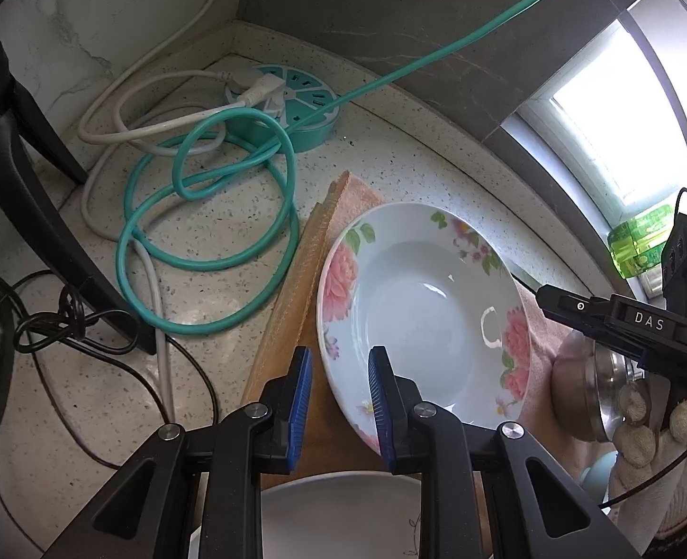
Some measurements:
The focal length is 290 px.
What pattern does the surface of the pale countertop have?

Small dark speckles

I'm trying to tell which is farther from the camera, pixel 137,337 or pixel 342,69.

Of pixel 137,337 and pixel 342,69, the camera is farther from pixel 342,69.

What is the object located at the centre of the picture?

It is a plate.

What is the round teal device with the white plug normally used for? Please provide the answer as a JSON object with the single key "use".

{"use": "supplying electrical power to plugged-in devices"}

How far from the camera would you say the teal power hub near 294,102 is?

The depth at the teal power hub near 294,102 is 9.2 in.

